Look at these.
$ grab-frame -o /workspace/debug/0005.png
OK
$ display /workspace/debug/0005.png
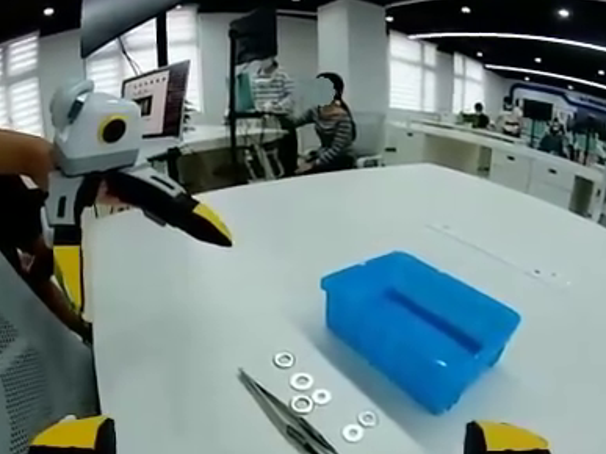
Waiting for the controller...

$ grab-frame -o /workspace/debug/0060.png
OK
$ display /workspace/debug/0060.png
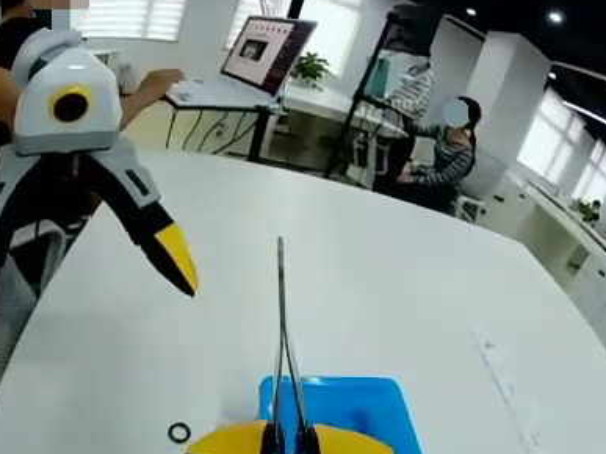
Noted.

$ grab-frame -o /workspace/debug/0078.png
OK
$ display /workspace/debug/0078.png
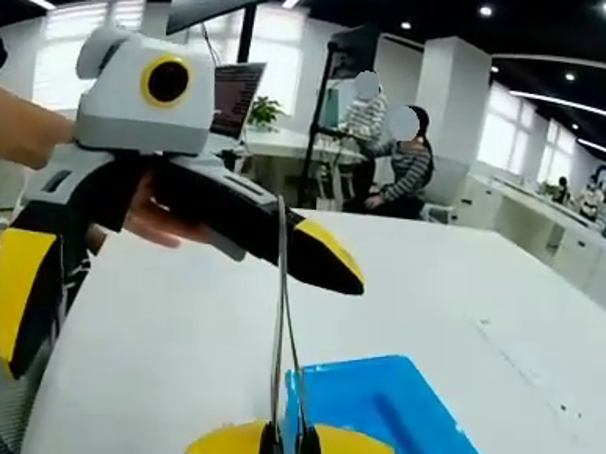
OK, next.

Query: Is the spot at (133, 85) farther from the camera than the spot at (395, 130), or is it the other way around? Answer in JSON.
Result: {"estimate": "spot at (395, 130)"}
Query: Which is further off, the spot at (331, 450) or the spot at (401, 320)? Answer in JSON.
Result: {"estimate": "spot at (401, 320)"}
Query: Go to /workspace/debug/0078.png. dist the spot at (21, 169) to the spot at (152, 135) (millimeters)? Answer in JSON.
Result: {"estimate_mm": 3272}
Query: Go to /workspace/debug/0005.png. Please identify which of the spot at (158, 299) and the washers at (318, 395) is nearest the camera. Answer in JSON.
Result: {"estimate": "washers at (318, 395)"}
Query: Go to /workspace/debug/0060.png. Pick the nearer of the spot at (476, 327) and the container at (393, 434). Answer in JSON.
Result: {"estimate": "container at (393, 434)"}
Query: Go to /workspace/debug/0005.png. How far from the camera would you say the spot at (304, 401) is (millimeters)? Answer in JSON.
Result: {"estimate_mm": 237}
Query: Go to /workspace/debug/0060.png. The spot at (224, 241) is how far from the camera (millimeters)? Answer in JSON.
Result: {"estimate_mm": 447}
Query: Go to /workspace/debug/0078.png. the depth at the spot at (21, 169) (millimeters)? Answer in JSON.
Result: {"estimate_mm": 2204}
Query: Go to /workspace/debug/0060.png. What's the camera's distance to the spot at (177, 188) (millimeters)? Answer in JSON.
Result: {"estimate_mm": 540}
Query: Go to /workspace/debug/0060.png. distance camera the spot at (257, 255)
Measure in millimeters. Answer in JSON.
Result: {"estimate_mm": 444}
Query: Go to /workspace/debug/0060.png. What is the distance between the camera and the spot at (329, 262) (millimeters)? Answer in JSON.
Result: {"estimate_mm": 485}
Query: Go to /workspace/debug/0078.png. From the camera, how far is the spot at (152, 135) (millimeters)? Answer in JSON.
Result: {"estimate_mm": 162}
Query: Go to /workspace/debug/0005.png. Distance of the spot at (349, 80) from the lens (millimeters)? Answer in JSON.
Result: {"estimate_mm": 4089}
